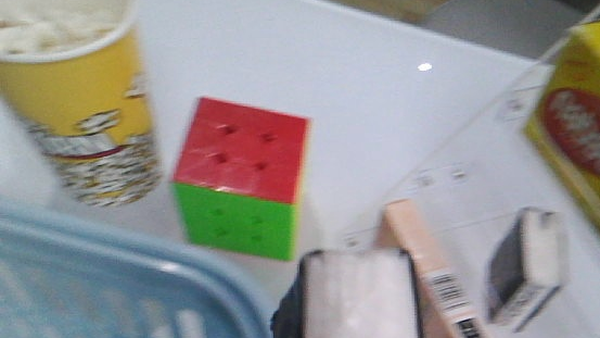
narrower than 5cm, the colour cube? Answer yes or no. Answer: No.
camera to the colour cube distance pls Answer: 38.0cm.
